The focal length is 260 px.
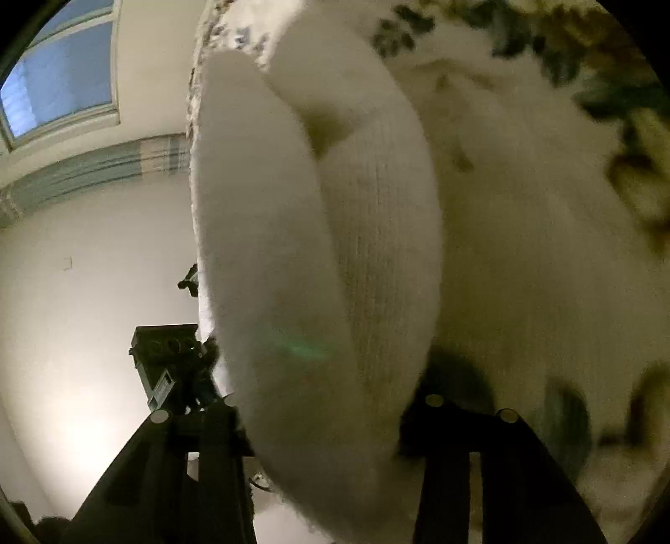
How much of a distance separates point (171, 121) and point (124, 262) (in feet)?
3.375

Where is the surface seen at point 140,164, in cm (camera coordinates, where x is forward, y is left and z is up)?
(121.9, 129.8, 80.7)

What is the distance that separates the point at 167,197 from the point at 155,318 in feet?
2.905

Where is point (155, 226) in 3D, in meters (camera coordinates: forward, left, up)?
(1.528, 1.314, 0.429)

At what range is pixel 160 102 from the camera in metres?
0.885

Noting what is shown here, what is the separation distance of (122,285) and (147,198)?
65.4 centimetres

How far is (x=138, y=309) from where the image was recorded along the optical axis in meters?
1.425

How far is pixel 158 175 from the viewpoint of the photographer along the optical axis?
140.8 cm

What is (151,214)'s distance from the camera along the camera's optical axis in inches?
58.79

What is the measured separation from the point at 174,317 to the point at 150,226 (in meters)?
0.701

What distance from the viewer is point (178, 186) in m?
1.570

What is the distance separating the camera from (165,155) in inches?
50.34

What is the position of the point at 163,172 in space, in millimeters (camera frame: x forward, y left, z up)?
(1411, 1207, 796)

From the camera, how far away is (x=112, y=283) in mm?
1318

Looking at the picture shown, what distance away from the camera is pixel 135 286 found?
1.439 meters

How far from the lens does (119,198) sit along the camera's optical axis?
4.266ft

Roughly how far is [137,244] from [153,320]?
0.566m

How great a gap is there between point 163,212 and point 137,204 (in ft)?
0.730
